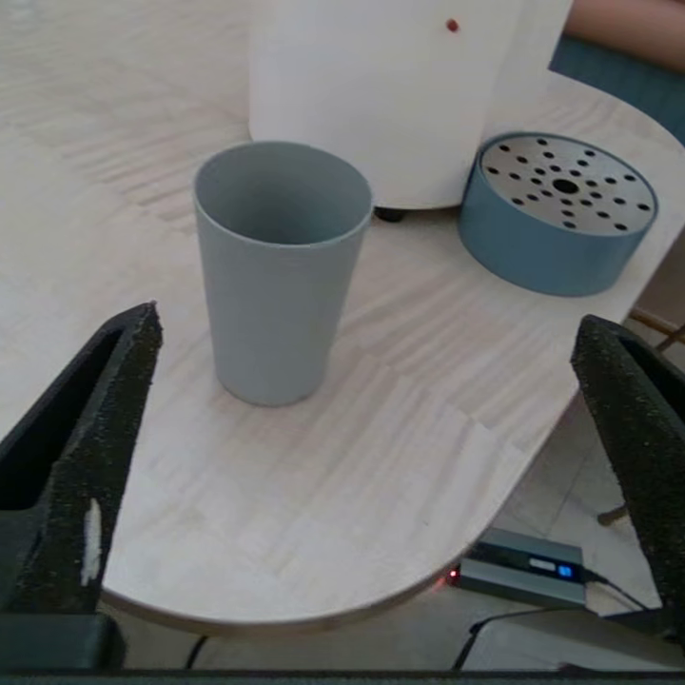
Operator: Tell me how wide the cup is.
Robot: The estimated width of the cup is 0.067 m.
Operator: What is the true length of the cup, not its size in pixels?
Robot: At full length, the cup measures close to 0.132 m.
Operator: Give the depth of the cup relative to the camera.
Robot: Judging by eye, the cup is 0.257 m from the camera.
